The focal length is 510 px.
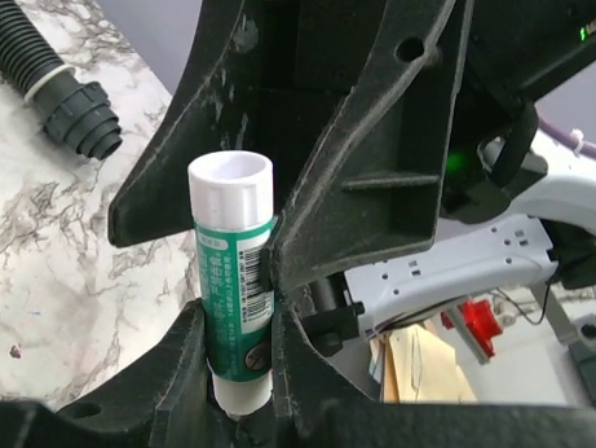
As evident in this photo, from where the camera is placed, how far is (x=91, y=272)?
44.0cm

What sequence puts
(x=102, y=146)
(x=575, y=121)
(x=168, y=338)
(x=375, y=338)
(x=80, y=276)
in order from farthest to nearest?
(x=375, y=338) > (x=575, y=121) > (x=102, y=146) > (x=80, y=276) > (x=168, y=338)

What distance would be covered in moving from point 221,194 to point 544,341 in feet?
9.840

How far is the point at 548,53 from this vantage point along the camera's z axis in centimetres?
23.6

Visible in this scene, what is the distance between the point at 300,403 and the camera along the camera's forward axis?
0.076m

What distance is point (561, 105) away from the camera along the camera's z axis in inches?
27.62

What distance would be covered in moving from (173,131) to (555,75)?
0.632 ft

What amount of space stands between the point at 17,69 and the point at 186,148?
37.6 cm

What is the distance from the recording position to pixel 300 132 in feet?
0.648

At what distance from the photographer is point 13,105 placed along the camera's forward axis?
17.91 inches

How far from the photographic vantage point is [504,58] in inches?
9.31

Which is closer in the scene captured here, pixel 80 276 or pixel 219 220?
pixel 219 220

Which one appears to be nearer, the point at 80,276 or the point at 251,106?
the point at 251,106

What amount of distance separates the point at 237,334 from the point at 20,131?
1.354 ft

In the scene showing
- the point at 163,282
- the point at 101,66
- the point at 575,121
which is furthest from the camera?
the point at 575,121

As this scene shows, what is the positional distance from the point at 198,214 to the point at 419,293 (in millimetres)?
403

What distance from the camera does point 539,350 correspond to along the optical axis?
2706 millimetres

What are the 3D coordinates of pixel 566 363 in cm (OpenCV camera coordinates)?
(134.8, 70.0, 258.3)

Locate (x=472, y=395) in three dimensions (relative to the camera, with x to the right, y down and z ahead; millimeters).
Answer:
(318, 314, 929)

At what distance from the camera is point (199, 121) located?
16.8cm

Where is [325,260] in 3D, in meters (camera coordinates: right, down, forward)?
(0.008, 0.011, 0.146)

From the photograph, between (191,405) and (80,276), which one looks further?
(80,276)
